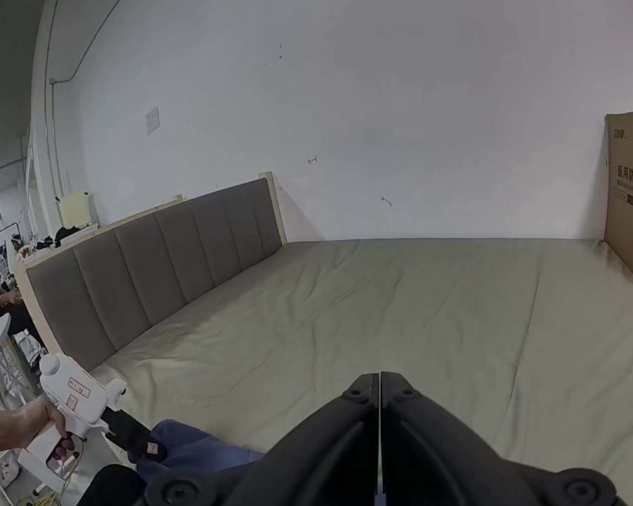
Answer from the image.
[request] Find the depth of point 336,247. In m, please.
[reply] Approximately 1.241 metres.
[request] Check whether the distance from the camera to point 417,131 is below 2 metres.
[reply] yes
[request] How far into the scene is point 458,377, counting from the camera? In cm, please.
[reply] Its depth is about 41.6 centimetres.
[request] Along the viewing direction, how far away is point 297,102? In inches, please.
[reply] Estimated at 48.2 inches.
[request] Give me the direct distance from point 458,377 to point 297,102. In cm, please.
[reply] That's roughly 126.8 centimetres.
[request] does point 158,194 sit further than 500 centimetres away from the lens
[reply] no
